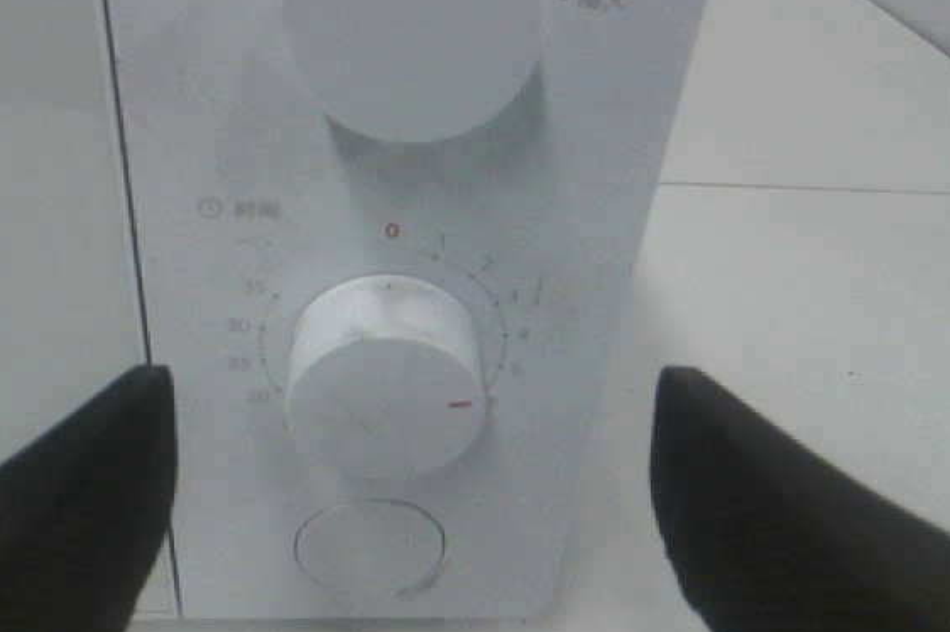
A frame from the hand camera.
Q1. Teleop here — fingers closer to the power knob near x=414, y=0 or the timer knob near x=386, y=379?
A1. The timer knob

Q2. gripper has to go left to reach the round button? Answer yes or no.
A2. Yes

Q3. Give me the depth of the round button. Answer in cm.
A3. ~20.0 cm

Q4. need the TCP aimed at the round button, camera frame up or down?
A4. Down

